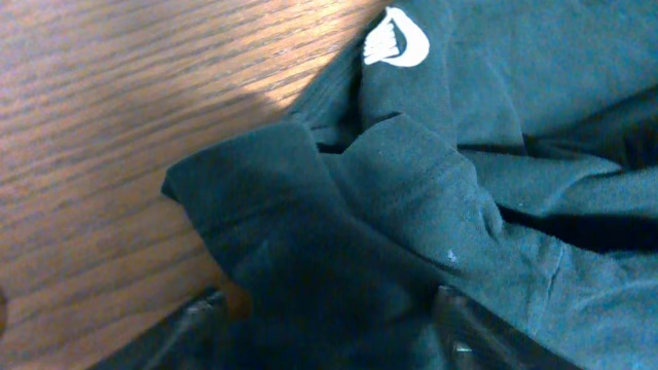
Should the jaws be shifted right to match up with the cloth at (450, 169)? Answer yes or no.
yes

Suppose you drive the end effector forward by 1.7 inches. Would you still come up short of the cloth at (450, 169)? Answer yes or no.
no

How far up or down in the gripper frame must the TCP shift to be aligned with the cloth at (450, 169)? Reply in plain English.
The up/down offset of the cloth at (450, 169) from the tool axis, in the gripper frame, is 1.2 inches up.

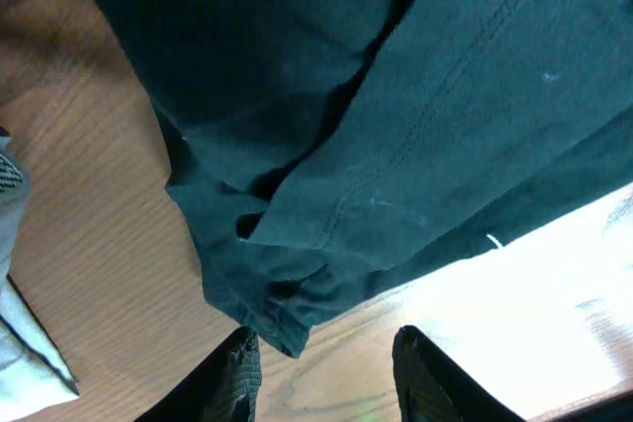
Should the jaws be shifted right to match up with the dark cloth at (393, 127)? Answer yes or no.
yes

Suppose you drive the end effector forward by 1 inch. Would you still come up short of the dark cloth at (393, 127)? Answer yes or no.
yes

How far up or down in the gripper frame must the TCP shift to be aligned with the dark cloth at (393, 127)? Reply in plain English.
The up/down offset of the dark cloth at (393, 127) from the tool axis, in the gripper frame, is 1.6 inches up.

